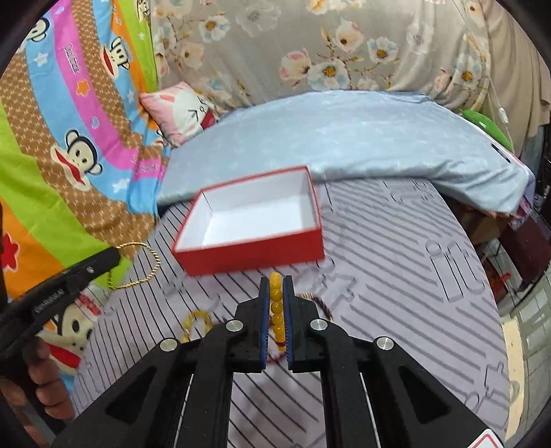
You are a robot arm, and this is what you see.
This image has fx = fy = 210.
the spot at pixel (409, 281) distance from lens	243 mm
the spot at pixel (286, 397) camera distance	183 mm
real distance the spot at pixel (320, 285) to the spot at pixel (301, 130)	546 mm
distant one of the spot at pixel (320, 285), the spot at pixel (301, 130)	the spot at pixel (301, 130)
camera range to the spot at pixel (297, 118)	773 mm
